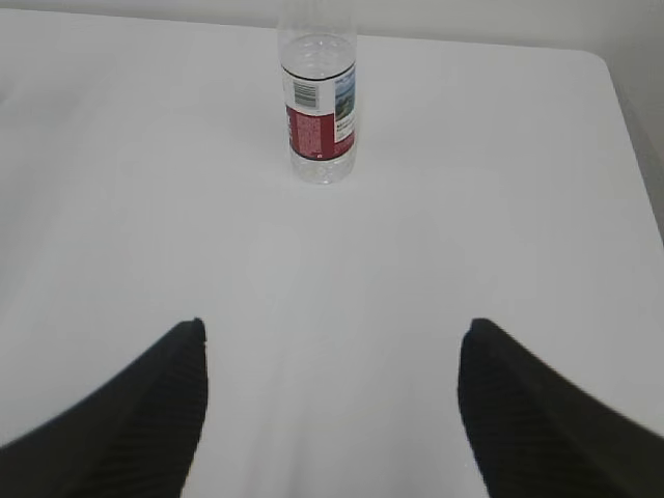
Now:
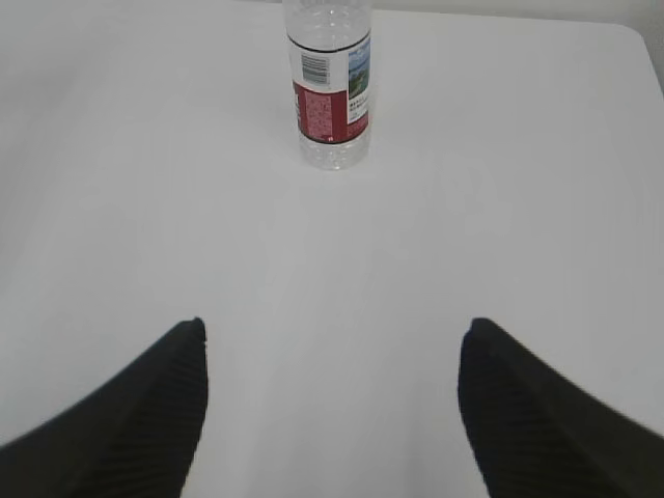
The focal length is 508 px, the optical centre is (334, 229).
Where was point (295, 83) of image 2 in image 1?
[288, 107]
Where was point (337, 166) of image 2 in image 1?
[326, 181]
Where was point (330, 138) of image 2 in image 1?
[319, 155]
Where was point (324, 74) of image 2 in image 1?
[313, 99]
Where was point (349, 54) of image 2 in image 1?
[335, 82]
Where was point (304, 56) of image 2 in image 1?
[296, 83]
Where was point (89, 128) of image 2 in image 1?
[95, 145]
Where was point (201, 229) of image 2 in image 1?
[201, 239]
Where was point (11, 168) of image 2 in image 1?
[23, 182]
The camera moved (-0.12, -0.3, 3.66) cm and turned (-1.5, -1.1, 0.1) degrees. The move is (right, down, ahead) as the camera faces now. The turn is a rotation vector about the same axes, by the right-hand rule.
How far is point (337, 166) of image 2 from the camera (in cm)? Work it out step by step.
In image 1: (326, 181)
Lens distortion: small
With the camera's turn undone = (326, 181) rotated by (1.5, 1.1, -0.1) degrees = (336, 168)
Shift in y = 168 - 166 = 2 px, too small to triangulate
Depth by eye ≈ 42.1 cm
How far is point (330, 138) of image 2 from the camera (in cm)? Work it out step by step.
In image 1: (319, 155)
Lens distortion: small
With the camera's turn undone = (319, 155) rotated by (1.5, 1.1, -0.1) degrees = (329, 141)
Shift in y = 141 - 138 = 3 px, too small to triangulate
Depth by eye ≈ 39.5 cm
